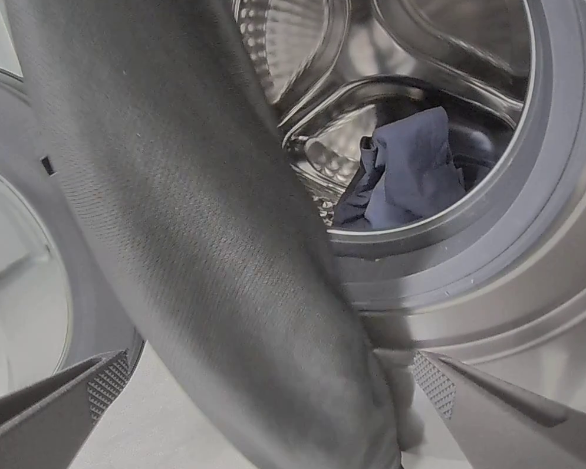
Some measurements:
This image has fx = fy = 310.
Prompt: Estimate how far the dark blue garment near (405, 173) lies from pixel (410, 81) in the physical scene. Answer in meters.
Response: Roughly 0.163 metres.

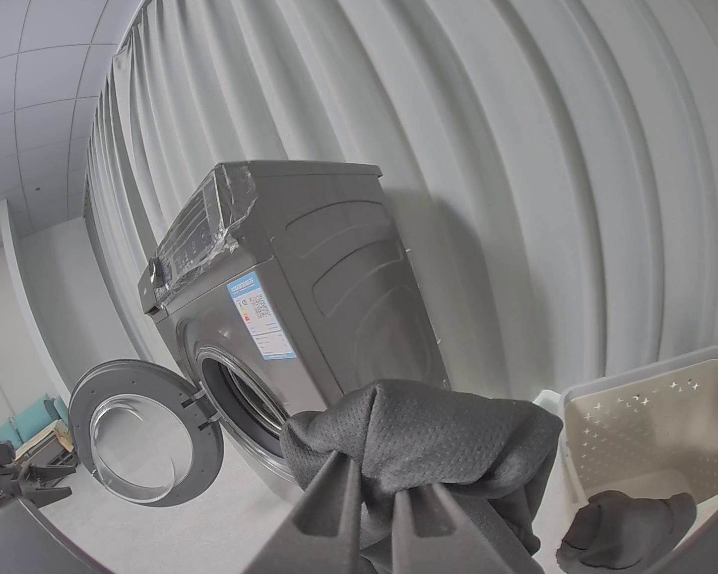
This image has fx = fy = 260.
Prompt: Estimate how far pixel (199, 272) lies from the dark garment near (434, 429) in the physical scene. Answer in meters.
Response: Roughly 0.363 metres.

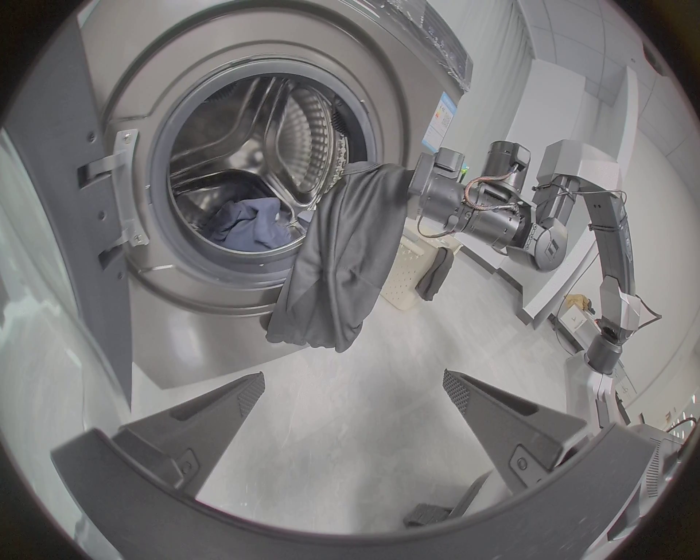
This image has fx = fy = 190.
Prompt: Estimate how far pixel (404, 291) lies from the dark cloth near (436, 273) in the physical scene. Answer in meters.
Response: Roughly 0.171 metres.

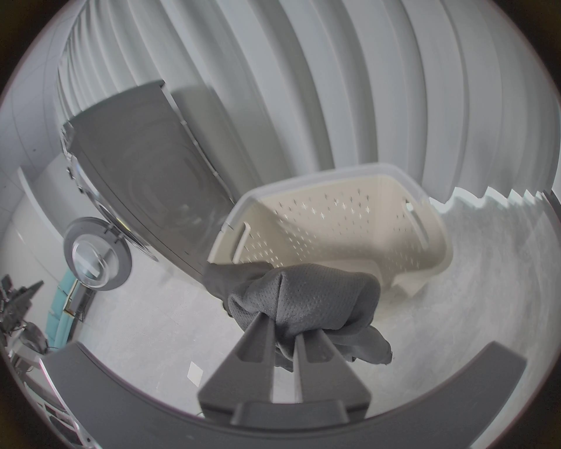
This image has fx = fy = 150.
Prompt: Estimate how far pixel (226, 181) lies from the grey knit fabric near (309, 298) in the physical scene. Answer in meters.
Response: Roughly 0.763 metres.

